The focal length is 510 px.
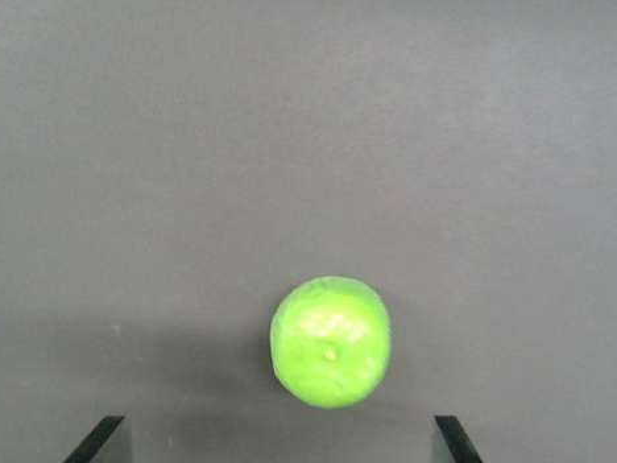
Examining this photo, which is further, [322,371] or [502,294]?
[502,294]

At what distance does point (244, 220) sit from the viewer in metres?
0.33

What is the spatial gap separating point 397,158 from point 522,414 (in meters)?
0.18

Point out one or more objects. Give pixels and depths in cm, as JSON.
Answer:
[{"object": "apple", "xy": [328, 342], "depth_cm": 26.2}]

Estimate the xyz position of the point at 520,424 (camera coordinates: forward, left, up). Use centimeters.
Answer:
(32.6, -13.8, -12.5)

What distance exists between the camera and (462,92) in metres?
0.32

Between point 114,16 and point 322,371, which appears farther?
point 114,16

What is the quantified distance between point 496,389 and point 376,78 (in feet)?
0.70

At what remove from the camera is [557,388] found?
1.064ft

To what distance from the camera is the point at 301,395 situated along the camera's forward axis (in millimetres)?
272

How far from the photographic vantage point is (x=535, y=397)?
0.33 m

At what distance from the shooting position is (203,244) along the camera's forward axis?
0.33 meters

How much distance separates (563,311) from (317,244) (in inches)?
6.42

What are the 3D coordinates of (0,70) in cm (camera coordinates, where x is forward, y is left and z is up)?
(33.6, 20.3, 10.6)

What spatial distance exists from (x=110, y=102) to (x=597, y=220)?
1.054ft

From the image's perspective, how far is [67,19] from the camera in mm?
334

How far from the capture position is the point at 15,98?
33.6 cm
